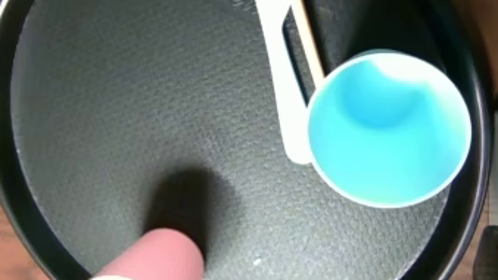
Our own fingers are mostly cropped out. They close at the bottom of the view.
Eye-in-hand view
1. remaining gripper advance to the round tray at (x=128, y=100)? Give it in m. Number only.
0.247
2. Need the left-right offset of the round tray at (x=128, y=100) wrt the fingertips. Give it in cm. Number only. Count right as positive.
-7.8
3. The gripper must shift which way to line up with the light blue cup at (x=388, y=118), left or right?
right
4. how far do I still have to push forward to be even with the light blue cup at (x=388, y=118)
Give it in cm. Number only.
19.4
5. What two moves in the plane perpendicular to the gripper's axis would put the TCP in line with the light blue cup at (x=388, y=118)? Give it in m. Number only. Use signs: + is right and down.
0.096, 0.067
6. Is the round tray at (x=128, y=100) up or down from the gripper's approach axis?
down
